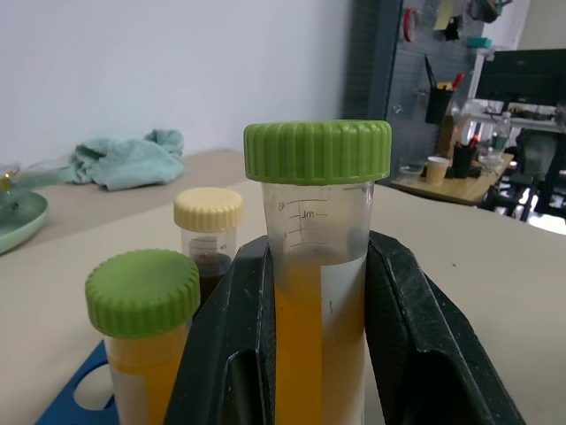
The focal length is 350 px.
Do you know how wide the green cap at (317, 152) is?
0.5 in
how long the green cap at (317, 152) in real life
1.3 in
